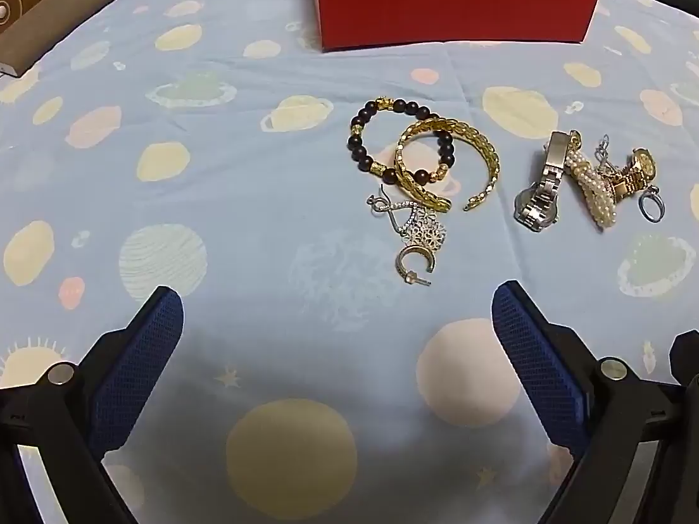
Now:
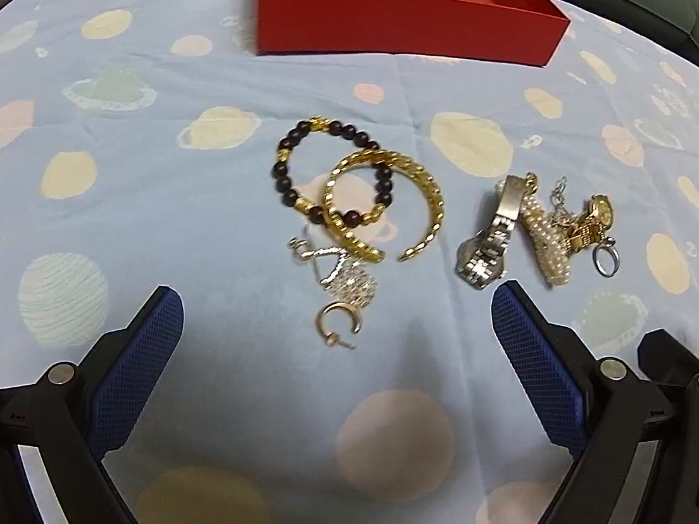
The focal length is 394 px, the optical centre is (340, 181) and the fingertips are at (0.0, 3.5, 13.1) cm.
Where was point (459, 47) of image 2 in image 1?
[502, 31]
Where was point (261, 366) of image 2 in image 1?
[347, 305]
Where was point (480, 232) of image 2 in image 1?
[533, 184]
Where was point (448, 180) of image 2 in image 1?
[501, 142]
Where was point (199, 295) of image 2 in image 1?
[289, 249]
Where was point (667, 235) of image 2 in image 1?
out of view
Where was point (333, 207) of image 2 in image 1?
[403, 166]
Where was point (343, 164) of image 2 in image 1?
[409, 131]
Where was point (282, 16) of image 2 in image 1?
[341, 16]
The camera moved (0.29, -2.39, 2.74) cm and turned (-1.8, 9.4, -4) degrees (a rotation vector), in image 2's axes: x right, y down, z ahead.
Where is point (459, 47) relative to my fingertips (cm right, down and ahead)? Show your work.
Match in image 1: (502, 31)
Lens distortion: too large to triangulate
Depth by eye ≈ 26.8 cm
Right of the camera ≈ 8.8 cm
Down from the camera ≈ -9.9 cm
Offset = (right, down, depth) − fingertips = (8.8, -9.9, 26.8) − (0.0, 3.5, 13.1) = (8.8, -13.4, 13.7) cm
Would closing now pinch that exact spot? no
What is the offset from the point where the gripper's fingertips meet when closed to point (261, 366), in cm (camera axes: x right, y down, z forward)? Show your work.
Match in image 1: (347, 305)
Lens distortion: too large to triangulate
Depth by eye ≈ 13.7 cm
Right of the camera ≈ -3.0 cm
Down from the camera ≈ 7.1 cm
Offset = (right, down, depth) − fingertips = (-3.0, 7.1, 13.7) − (0.0, 3.5, 13.1) = (-3.0, 3.6, 0.6) cm
Would closing now pinch that exact spot? no
